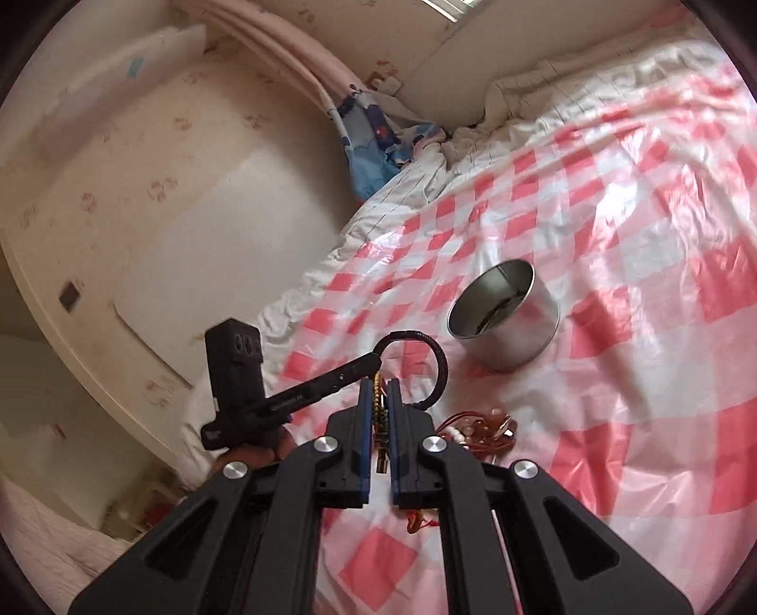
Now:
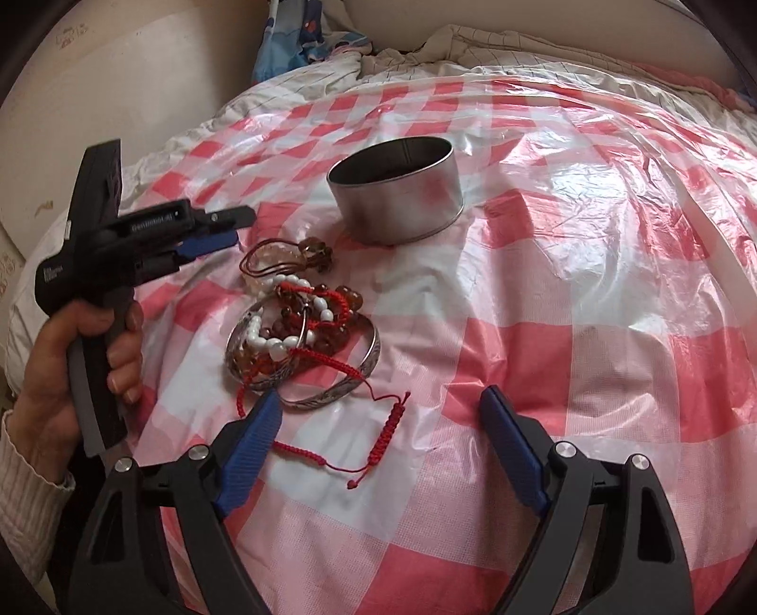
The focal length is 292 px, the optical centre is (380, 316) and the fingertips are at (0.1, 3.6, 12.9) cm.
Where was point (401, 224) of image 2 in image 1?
[513, 354]
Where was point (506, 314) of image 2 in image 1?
[592, 427]
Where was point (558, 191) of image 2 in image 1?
[630, 277]
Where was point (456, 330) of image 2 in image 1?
[554, 444]
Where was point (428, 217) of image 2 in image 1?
[532, 340]
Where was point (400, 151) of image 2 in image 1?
[501, 279]
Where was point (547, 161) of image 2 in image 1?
[619, 237]
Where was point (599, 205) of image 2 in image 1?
[664, 280]
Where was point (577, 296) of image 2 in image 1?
[645, 394]
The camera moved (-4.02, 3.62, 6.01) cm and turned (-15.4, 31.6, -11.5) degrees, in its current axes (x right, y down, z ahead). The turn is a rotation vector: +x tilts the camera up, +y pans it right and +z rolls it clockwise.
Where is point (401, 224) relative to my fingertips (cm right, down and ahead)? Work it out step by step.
Same point in image 1: (513, 354)
Lens distortion: too large to triangulate
Estimated depth ~ 18.7 cm
Right of the camera ~ 1.5 cm
Down from the camera ~ -6.2 cm
Offset = (right, down, depth) - fingertips = (1.5, -6.2, 18.7) - (0.1, 3.6, 12.9) = (1.4, -9.8, 5.8) cm
Would closing now pinch that exact spot? no
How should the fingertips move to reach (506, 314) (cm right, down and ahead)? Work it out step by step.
Same point in image 1: (592, 427)
Lens distortion: too large to triangulate
Estimated depth ~ 13.5 cm
Right of the camera ~ 6.3 cm
Down from the camera ~ -0.1 cm
Offset = (right, down, depth) - fingertips = (6.3, -0.1, 13.5) - (0.1, 3.6, 12.9) = (6.2, -3.7, 0.6) cm
Would closing now pinch that exact spot? no
